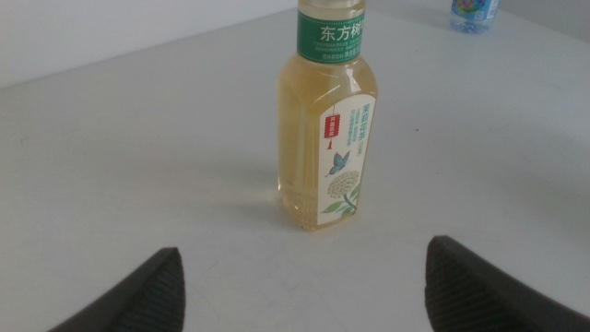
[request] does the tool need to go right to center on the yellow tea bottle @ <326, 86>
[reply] yep
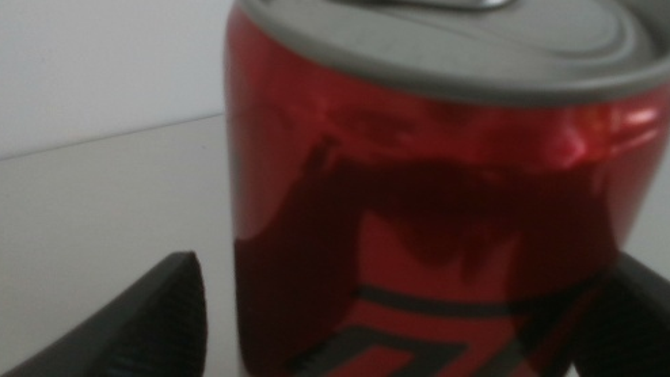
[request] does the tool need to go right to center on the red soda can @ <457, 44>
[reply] yep
